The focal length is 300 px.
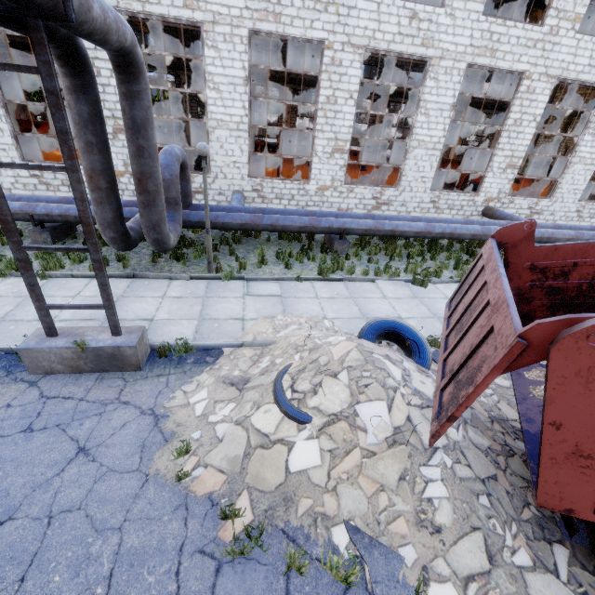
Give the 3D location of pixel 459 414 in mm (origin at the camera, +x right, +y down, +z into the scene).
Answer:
(1424, 1024, 2611)

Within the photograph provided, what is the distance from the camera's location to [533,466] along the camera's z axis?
284cm

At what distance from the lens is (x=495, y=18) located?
38.9ft

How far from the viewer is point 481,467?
4.01 m

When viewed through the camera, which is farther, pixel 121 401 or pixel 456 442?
pixel 121 401

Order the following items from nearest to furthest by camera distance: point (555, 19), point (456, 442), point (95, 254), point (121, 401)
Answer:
point (456, 442) → point (95, 254) → point (121, 401) → point (555, 19)

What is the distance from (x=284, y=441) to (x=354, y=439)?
0.92 m

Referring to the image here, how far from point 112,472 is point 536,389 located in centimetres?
539

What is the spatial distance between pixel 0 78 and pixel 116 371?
33.8 meters

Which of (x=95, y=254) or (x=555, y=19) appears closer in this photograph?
(x=95, y=254)

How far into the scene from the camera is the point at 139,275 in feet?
27.0

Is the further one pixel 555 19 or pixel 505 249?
pixel 555 19

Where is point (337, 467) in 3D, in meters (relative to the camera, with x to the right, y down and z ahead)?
(0.49, 2.09, 3.67)

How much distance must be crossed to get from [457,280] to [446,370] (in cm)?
742

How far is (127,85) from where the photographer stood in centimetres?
560

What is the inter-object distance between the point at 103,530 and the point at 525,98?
1978 cm

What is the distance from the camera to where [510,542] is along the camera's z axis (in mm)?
3342

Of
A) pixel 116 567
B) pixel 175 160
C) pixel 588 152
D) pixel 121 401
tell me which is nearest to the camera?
pixel 116 567

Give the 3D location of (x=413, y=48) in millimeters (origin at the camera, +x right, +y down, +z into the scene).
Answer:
(4629, -9946, 11898)

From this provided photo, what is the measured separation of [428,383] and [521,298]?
1.97 metres

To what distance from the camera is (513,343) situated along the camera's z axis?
2.18 m

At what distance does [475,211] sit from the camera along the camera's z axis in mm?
15898

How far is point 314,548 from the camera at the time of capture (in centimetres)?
331
